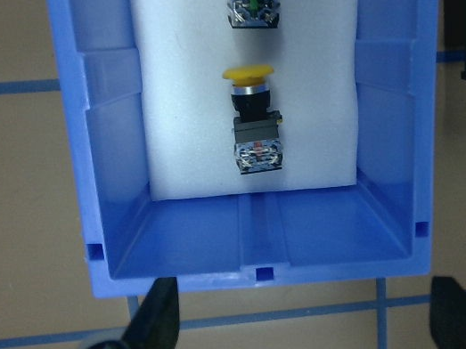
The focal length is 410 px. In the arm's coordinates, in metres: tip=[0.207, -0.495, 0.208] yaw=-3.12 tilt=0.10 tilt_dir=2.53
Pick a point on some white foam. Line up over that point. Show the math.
White foam: pixel (187, 42)
Spot straight below the gripper: (274, 167)
Offset right in the picture: about -0.066 m
Offset up in the picture: about 0.103 m
Picture right, in the arm's axes = (cos(yaw), sin(yaw)) = (cos(-3.12), sin(-3.12)) = (-1.000, -0.022)
Picture up, in the arm's axes = (-sin(yaw), cos(yaw)) = (0.022, -1.000)
Move = offset right * picture right + offset up * picture up = -0.066 * (-1.000, -0.022) + 0.103 * (0.022, -1.000) = (0.068, -0.102) m
Target = tip + move = (0.207, -0.495) + (0.068, -0.102) = (0.275, -0.597) m
Length of the move = sqrt(0.068^2 + (-0.102)^2) = 0.123 m
Lined up before the move (within 0.02 m)? 0.123 >= 0.02, so no
